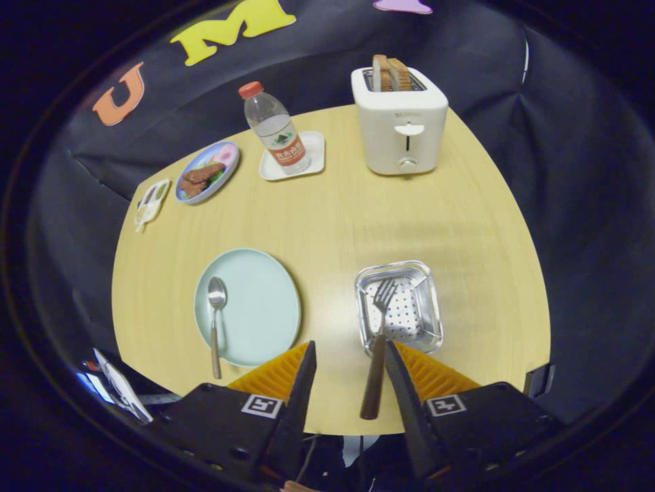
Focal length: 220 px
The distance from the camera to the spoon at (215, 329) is 29.3 cm.
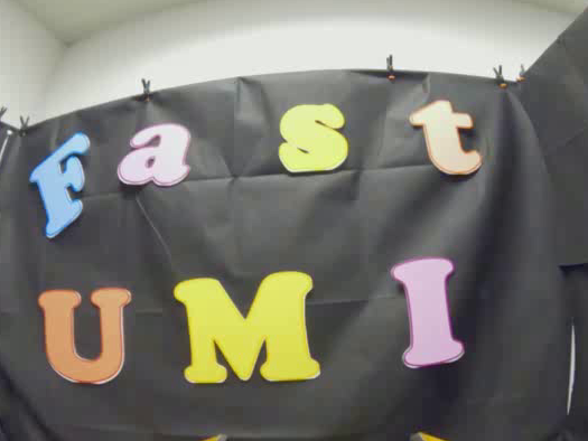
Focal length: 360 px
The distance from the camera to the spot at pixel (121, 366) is 82.8 cm.
